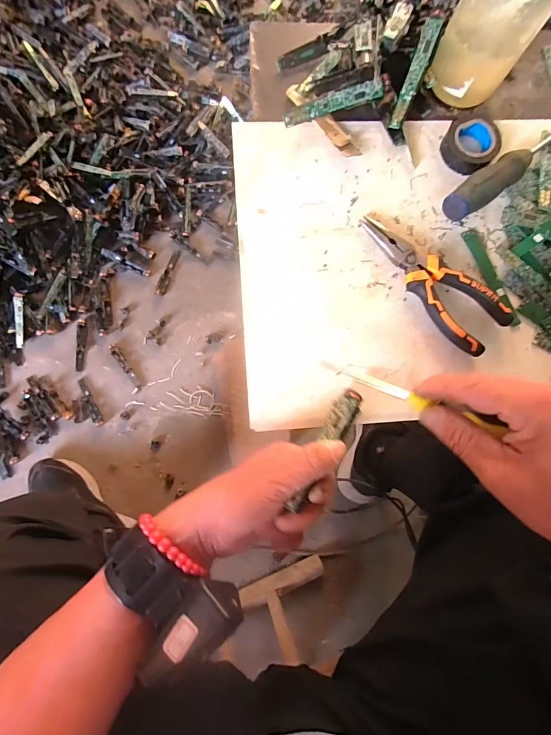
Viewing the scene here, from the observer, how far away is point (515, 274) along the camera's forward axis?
348mm

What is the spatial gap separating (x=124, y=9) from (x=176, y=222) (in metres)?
0.503

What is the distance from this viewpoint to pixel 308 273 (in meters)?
0.337

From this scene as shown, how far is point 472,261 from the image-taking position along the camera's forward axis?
1.151 feet

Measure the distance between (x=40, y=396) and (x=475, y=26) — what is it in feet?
2.629

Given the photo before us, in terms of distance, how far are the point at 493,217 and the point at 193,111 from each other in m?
0.703

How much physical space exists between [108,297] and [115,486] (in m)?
0.365

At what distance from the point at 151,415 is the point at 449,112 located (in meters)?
0.647

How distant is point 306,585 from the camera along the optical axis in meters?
0.690

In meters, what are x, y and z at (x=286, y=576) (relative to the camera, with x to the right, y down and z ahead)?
(0.020, 0.377, 0.671)

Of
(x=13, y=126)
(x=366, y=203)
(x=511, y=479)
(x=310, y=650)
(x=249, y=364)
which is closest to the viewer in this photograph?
(x=511, y=479)

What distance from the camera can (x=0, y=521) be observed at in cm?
30.3

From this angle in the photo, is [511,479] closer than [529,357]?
Yes

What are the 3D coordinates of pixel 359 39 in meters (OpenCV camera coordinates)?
(0.076, -0.296, 0.337)

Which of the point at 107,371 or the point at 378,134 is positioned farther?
the point at 107,371

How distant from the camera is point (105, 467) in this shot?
2.292 ft

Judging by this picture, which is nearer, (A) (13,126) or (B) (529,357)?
(B) (529,357)

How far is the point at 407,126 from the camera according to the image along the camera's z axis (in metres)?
0.368

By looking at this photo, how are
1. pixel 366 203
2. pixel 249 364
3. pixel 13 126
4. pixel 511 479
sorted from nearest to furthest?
1. pixel 511 479
2. pixel 249 364
3. pixel 366 203
4. pixel 13 126

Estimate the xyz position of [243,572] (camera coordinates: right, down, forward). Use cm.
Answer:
(-5.9, 37.6, 68.3)

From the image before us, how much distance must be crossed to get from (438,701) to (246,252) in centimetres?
39.6

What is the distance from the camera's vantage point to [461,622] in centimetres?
30.2

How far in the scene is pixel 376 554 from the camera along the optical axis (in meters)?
0.691
